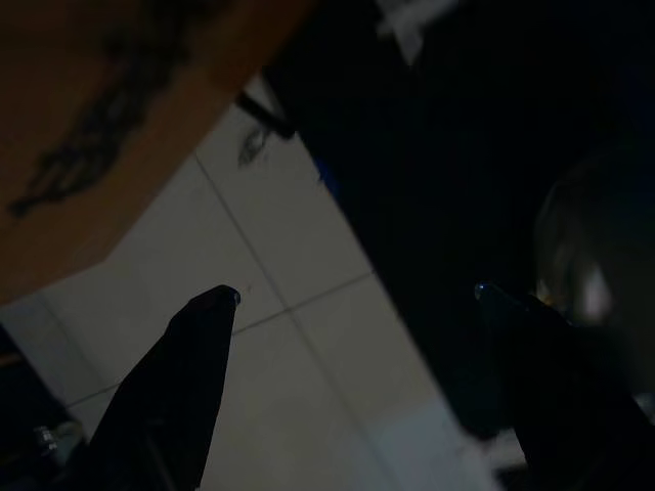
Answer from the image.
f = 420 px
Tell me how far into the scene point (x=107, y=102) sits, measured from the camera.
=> 18.3 centimeters
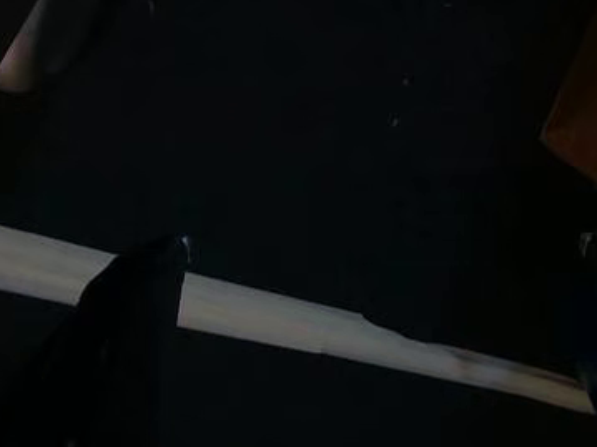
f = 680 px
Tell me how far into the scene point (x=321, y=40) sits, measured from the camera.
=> 34.3 centimeters
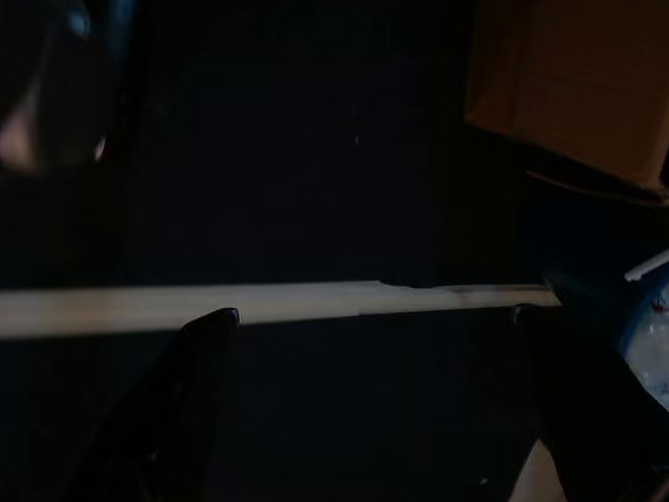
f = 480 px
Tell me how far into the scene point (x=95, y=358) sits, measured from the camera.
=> 39.8 centimeters
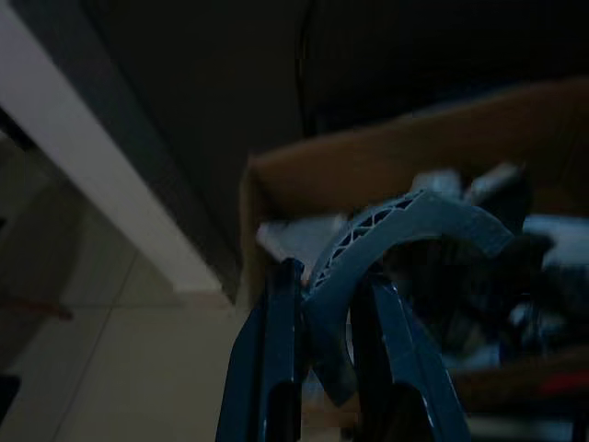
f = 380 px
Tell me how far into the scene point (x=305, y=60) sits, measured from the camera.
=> 40.1 centimeters
